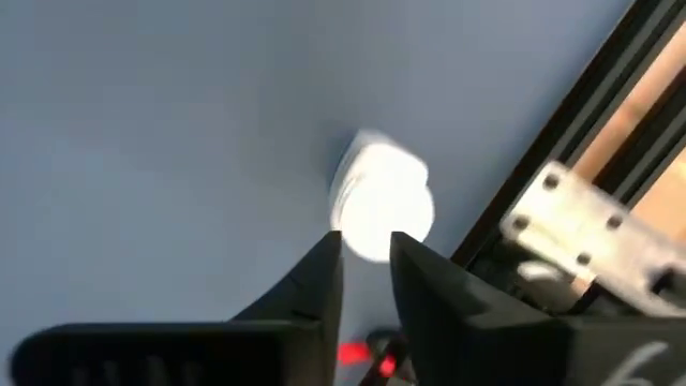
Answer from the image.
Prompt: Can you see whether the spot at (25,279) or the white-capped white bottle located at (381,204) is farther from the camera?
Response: The spot at (25,279).

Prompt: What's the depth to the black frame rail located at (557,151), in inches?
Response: 8.3 inches.

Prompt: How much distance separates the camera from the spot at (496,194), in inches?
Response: 9.2 inches.

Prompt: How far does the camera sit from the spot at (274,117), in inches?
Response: 8.4 inches.

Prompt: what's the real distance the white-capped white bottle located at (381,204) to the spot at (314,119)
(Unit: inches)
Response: 3.7 inches.

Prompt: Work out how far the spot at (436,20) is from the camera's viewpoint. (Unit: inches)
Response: 7.9 inches.

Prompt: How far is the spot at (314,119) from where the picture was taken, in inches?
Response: 8.4 inches.

